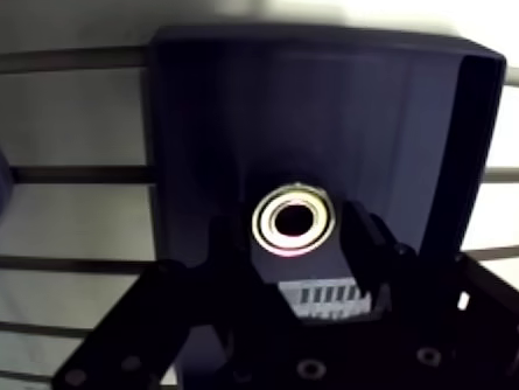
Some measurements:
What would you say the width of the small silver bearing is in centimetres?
Close to 3.4 cm.
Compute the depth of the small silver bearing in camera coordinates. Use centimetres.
Close to 18.0 cm.
